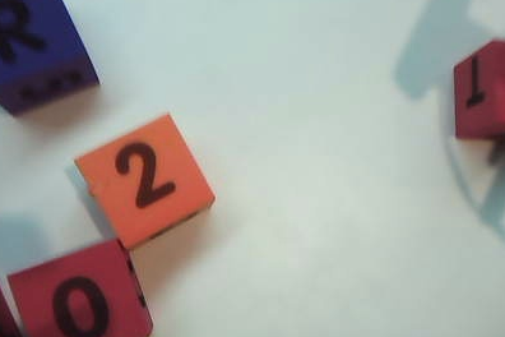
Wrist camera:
Q1. If a pan meant to centre the orange block at (146, 179) went the wrong way, which edge of the view would the orange block at (146, 179) drift toward, left or right?
a) left
b) right
A1. a) left

Q2. Turn this picture through a half turn: is the orange block at (146, 179) then on the left or right of it?
a) right
b) left
A2. a) right

